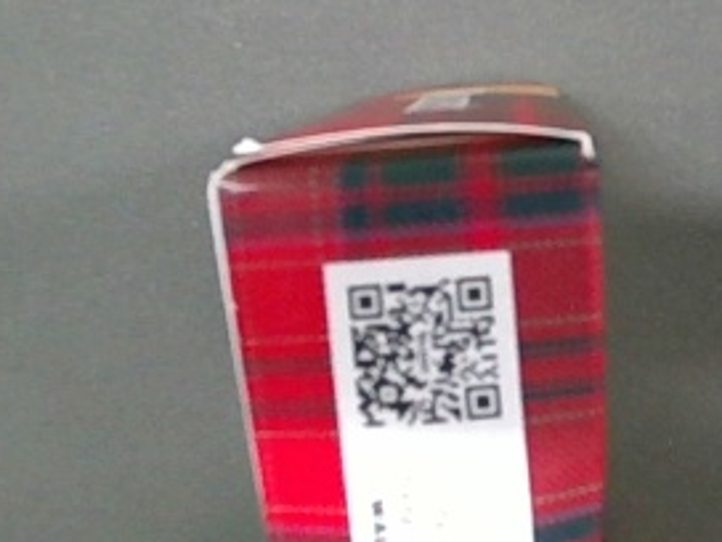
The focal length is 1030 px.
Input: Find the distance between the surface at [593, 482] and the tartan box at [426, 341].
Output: Approximately 24 mm.
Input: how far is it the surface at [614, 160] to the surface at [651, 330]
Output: Approximately 36 mm.
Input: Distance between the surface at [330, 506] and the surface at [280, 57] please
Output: Approximately 110 mm.
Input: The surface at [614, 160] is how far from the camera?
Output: Approximately 198 mm.
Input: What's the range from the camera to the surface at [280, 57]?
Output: Approximately 203 mm.
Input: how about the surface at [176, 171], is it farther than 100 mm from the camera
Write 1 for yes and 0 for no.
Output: 1
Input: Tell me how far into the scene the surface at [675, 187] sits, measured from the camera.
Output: Approximately 198 mm.
